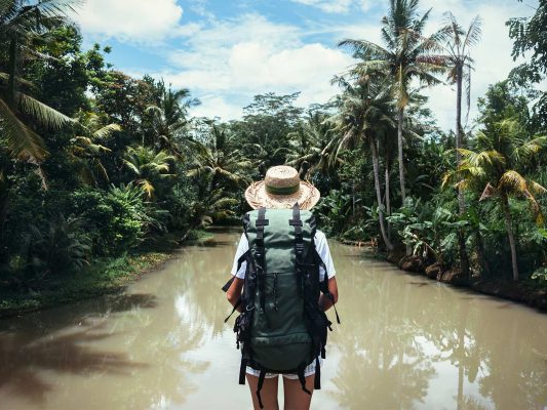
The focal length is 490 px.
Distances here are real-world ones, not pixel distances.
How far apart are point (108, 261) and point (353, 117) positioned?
10.6 metres

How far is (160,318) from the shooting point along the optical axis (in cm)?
968

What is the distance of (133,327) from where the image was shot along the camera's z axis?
8.91 meters

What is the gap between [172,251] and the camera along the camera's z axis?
66.5ft

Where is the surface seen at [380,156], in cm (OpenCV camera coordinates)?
(477, -218, 2184)

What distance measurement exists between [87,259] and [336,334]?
733cm

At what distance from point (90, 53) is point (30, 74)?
450cm

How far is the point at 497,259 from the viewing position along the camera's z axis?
1280 cm

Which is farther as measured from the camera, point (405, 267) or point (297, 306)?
point (405, 267)

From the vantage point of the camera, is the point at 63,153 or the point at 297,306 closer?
the point at 297,306

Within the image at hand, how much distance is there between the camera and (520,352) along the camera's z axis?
8.04 metres

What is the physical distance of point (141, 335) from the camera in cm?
841

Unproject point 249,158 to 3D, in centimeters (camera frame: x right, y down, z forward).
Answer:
(-175, -348, 3667)

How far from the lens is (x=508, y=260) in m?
12.5

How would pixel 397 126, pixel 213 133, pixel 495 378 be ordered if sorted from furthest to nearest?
pixel 213 133, pixel 397 126, pixel 495 378

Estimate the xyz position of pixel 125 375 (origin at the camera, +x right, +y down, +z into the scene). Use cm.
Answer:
(-192, 222, 644)

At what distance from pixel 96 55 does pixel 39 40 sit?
528 centimetres

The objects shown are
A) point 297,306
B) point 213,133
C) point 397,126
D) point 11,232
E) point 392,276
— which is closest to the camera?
point 297,306

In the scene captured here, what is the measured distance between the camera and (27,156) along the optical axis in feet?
29.1

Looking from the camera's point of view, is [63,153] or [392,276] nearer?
[63,153]

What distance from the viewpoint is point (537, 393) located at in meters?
6.16

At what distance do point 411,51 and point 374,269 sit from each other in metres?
7.61

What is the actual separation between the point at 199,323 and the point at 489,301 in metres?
6.97
